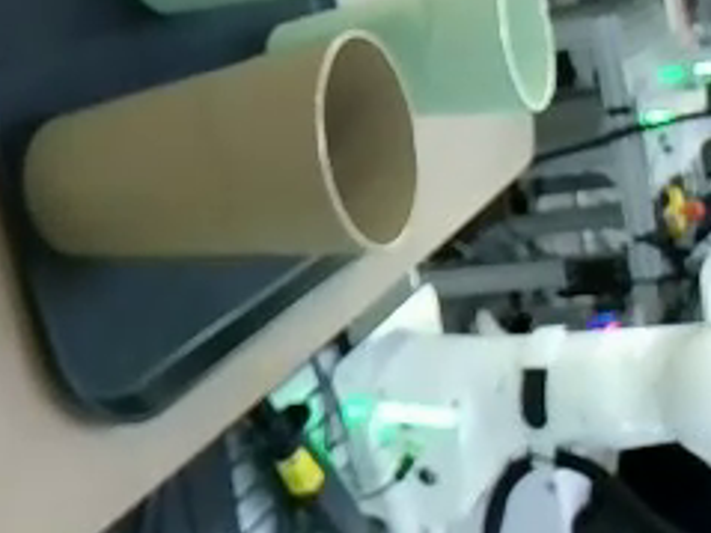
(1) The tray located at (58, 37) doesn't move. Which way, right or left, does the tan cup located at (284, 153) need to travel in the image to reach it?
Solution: left
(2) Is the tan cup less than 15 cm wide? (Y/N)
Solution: Y
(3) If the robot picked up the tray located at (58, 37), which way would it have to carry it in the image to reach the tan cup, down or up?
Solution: down
